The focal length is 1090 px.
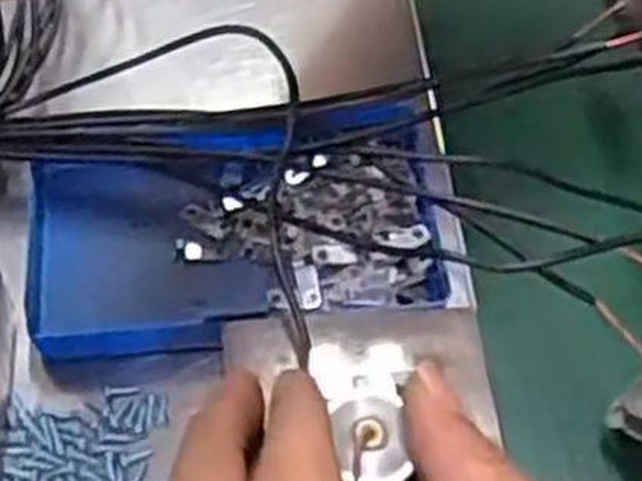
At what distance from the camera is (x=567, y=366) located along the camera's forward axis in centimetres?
32.2

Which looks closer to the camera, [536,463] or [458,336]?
[458,336]

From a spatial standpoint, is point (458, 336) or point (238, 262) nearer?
point (458, 336)

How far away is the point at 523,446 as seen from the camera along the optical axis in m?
0.314

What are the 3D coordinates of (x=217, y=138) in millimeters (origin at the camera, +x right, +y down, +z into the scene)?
(-30, -29, 311)

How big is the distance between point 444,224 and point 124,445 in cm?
10.7

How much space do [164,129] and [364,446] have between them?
11.7cm

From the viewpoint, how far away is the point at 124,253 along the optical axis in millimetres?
314

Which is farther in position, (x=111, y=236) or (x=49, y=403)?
(x=111, y=236)

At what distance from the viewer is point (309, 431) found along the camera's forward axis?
0.224 meters

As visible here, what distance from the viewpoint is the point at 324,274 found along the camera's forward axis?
0.309m

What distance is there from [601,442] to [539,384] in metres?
0.023

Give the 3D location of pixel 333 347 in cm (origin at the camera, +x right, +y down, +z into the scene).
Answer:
(0.3, 2.6, 27.1)

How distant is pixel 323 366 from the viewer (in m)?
0.269

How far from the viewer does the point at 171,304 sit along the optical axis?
305 millimetres

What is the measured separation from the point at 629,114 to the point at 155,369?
190 mm

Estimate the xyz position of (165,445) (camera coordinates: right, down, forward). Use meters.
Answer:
(-0.040, 0.053, 0.283)

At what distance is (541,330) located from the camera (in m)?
0.326

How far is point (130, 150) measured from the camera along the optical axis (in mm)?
308
